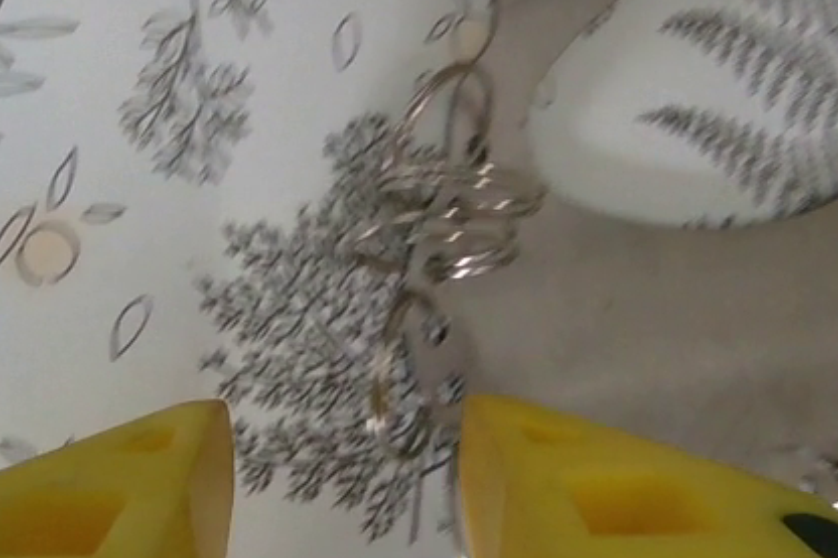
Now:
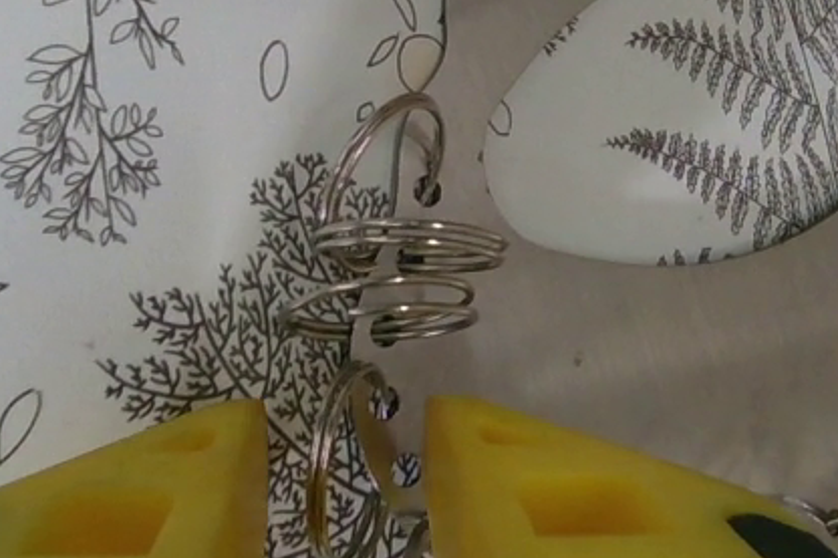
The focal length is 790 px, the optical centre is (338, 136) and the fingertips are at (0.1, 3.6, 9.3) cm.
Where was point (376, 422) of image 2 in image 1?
[428, 346]
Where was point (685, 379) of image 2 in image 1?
[706, 332]
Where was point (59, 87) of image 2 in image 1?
[168, 50]
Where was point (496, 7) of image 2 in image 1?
out of view
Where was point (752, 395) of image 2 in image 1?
[769, 354]
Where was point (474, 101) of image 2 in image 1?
[520, 75]
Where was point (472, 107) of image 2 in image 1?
[518, 80]
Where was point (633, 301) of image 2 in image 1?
[658, 258]
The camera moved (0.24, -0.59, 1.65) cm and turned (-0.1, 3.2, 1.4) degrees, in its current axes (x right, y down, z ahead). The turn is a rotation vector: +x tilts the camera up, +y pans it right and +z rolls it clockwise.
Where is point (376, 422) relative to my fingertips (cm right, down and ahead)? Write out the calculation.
Same point in image 1: (428, 346)
Lens distortion: small
Without the rotation = (428, 346) rotated by (0.1, -3.2, -1.4) degrees = (389, 342)
Disparity in y = 342 − 422 = -80 px
Pixels from centre = 342 − 136 = 206 px
Depth = (focal length × move down − pixels from centre × move ahead) ÷ disparity = (790 × (-0.59) − 206 × 1.65) ÷ (-80) = (-466.1 − 339.9) ÷ (-80) = -806 ÷ (-80) = 10.1 cm
Right of the camera = (x − centre x) × depth ÷ focal length = (376 − 338) × 10.1 ÷ 790 = 0.5 cm
Down from the camera = (y − centre y) × depth ÷ focal length = (422 − 136) × 10.1 ÷ 790 = 3.7 cm
From the fingertips = (right, down, depth) − fingertips = (0.5, 3.7, 10.1) − (0.1, 3.6, 9.3) = (0.4, 0.1, 0.8) cm
Between the fingers? maybe
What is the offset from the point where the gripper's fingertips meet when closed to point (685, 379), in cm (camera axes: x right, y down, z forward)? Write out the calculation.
Same point in image 1: (706, 332)
Lens distortion: small
Without the rotation = (706, 332) rotated by (0.1, -3.2, -1.4) degrees = (658, 318)
Disparity in y = 318 − 379 = -61 px
Pixels from centre = 318 − 136 = 182 px
Depth = (focal length × move down − pixels from centre × move ahead) ÷ disparity = (790 × (-0.59) − 182 × 1.65) ÷ (-61) = (-466.1 − 300.3) ÷ (-61) = -766.4 ÷ (-61) = 12.6 cm
Right of the camera = (x − centre x) × depth ÷ focal length = (685 − 338) × 12.6 ÷ 790 = 5.5 cm
Down from the camera = (y − centre y) × depth ÷ focal length = (379 − 136) × 12.6 ÷ 790 = 3.9 cm
From the fingertips = (right, down, depth) − fingertips = (5.5, 3.9, 12.6) − (0.1, 3.6, 9.3) = (5.4, 0.3, 3.3) cm
Between the fingers? no
